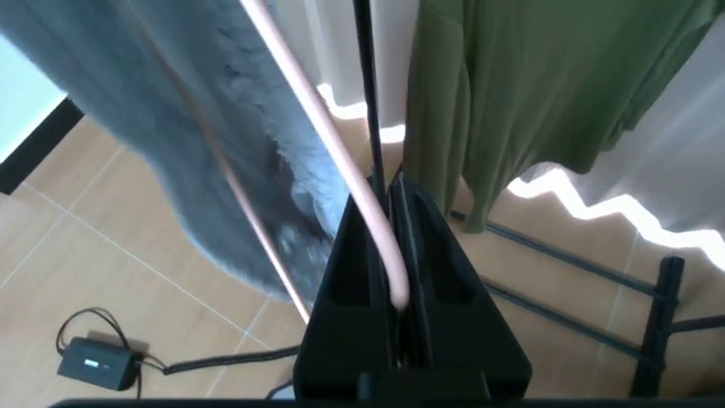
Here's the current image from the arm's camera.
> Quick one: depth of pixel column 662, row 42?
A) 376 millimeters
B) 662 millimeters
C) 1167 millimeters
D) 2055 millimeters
A
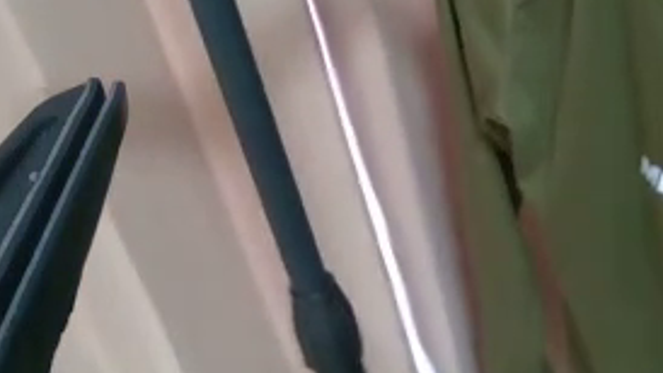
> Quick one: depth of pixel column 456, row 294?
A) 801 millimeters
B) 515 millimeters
A
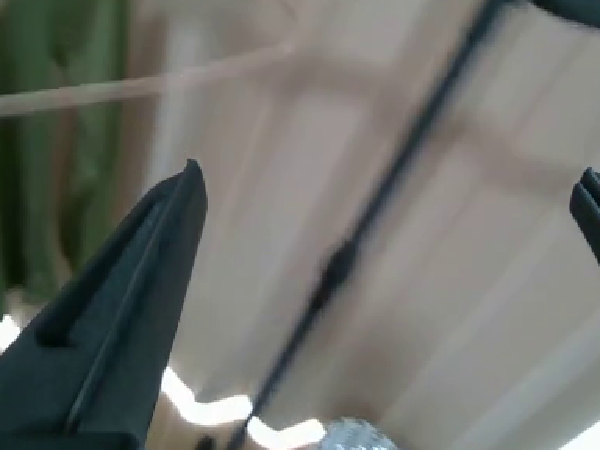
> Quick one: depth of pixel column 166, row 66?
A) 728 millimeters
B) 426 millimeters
A
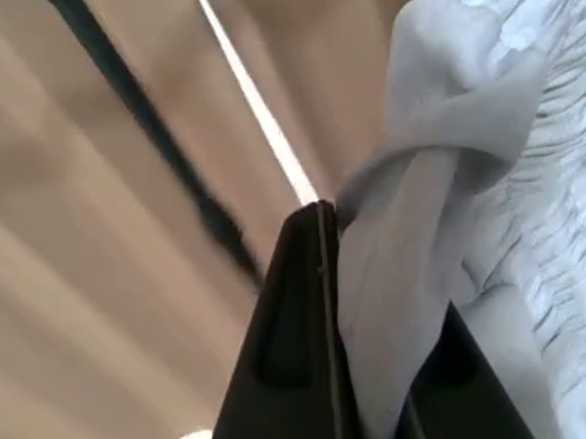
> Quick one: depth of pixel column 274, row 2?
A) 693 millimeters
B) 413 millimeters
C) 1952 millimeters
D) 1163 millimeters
A
